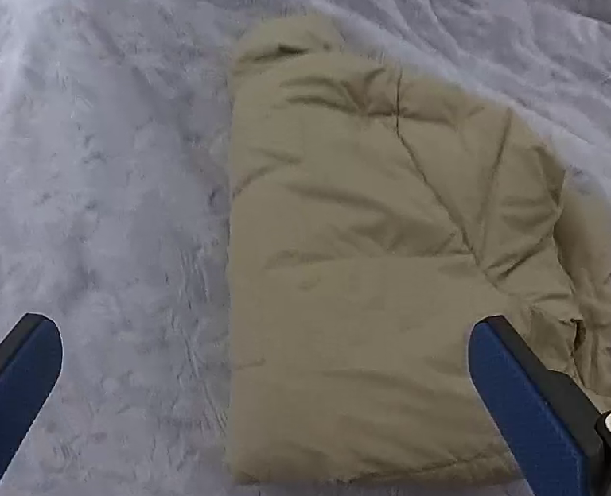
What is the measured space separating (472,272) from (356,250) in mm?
74

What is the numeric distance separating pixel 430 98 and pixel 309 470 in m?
0.263

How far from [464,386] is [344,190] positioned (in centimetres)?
13.8

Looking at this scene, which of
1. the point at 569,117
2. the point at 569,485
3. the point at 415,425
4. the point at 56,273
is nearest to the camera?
the point at 569,485

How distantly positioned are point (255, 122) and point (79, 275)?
7.48 inches

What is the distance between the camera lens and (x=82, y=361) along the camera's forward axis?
34.8cm

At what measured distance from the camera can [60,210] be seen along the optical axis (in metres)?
0.386

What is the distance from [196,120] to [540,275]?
0.320 metres

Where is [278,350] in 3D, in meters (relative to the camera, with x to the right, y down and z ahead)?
(-0.014, 0.059, 0.275)

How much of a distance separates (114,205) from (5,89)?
19.4cm

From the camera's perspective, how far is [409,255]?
0.291 m

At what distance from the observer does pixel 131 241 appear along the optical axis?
38.6 cm

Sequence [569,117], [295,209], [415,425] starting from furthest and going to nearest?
[569,117] > [295,209] > [415,425]

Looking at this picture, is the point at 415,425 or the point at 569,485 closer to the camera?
the point at 569,485

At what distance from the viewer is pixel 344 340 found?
0.877 ft

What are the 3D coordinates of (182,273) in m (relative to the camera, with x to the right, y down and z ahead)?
(-0.097, 0.021, 0.382)

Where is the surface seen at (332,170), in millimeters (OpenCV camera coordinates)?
(18, -49, 307)

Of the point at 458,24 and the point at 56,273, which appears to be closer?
the point at 56,273

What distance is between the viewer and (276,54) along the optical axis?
14.67 inches

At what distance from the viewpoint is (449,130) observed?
33.2cm

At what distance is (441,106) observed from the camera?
1.111 ft

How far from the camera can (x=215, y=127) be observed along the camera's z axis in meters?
0.434

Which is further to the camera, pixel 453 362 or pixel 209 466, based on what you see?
pixel 209 466
